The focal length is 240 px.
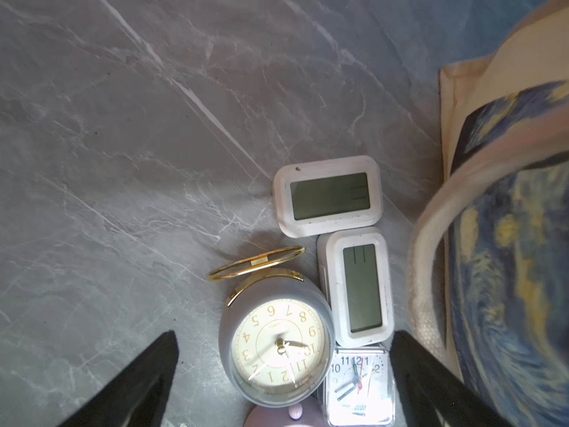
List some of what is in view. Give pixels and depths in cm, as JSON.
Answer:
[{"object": "small square clock", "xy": [358, 384], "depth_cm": 20.2}, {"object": "white digital clock", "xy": [360, 289], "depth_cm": 19.5}, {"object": "grey round clock", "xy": [277, 343], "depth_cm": 17.2}]

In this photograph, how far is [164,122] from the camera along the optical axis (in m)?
0.202

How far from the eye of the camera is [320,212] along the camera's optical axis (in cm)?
19.1

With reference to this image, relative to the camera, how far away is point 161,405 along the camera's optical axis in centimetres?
8.4

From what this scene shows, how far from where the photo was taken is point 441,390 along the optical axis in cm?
6.9

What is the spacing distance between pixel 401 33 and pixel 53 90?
31.1cm

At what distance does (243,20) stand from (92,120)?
150 millimetres

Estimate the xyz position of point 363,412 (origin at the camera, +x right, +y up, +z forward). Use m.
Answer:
(0.067, -0.157, 0.203)

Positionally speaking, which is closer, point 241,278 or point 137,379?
point 137,379

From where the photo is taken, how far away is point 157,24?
20.1cm

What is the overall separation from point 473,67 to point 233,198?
9.85 inches

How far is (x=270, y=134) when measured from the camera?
214 mm

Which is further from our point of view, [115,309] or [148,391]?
[115,309]

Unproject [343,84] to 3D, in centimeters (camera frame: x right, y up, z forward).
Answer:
(5.5, 11.4, 22.3)

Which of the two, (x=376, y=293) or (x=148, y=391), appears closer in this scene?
(x=148, y=391)

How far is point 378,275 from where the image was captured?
196 mm

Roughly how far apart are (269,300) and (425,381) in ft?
0.337

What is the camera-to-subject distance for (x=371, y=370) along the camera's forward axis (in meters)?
0.203
